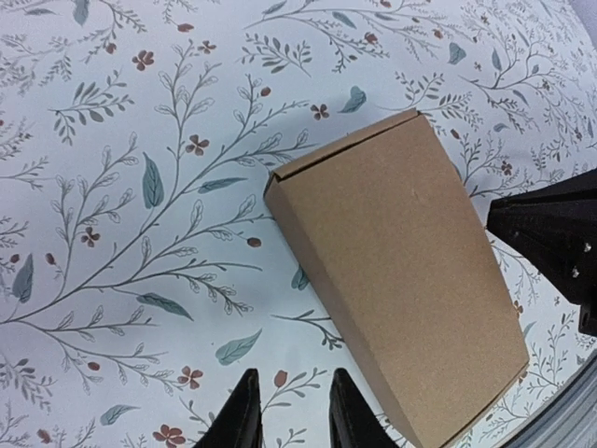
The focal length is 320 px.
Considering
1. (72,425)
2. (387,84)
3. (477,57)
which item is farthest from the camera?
(477,57)

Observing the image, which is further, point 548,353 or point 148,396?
point 548,353

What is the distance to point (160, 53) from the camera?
18.8cm

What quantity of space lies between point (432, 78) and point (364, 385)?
23.9cm

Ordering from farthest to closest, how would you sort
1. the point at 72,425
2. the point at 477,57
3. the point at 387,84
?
the point at 477,57
the point at 387,84
the point at 72,425

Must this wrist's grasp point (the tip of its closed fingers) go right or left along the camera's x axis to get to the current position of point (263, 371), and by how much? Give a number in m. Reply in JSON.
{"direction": "left", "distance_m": 0.019}

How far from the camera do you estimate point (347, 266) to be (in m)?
0.140

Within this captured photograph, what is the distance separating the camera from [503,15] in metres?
0.276

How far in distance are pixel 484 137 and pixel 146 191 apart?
26.2 centimetres

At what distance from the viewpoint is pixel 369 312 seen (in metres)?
0.139

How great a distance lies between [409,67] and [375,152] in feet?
0.425

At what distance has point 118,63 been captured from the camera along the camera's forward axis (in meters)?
0.182

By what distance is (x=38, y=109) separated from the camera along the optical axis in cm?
16.6

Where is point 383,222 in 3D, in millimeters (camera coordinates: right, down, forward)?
(42, 2, 146)

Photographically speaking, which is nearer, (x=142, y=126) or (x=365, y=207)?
(x=365, y=207)

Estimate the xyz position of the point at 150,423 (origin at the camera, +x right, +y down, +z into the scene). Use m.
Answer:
(-0.090, 0.127, 0.156)

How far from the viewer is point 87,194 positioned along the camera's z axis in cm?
16.8

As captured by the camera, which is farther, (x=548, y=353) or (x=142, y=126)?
(x=548, y=353)

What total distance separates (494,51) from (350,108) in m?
0.203

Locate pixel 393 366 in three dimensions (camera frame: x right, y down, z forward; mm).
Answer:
(47, 71, 138)

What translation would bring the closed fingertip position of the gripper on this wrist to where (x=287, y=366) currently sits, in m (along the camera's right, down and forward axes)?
(-0.005, 0.036, 0.085)

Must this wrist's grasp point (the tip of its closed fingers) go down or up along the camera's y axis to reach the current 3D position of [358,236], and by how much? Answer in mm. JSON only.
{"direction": "up", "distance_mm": 45}

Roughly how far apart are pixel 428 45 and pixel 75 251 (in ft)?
1.032

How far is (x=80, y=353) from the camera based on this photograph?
0.504 ft

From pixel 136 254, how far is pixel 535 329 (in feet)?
1.068

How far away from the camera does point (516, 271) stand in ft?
0.728

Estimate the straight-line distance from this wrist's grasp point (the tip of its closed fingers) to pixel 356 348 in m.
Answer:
0.080
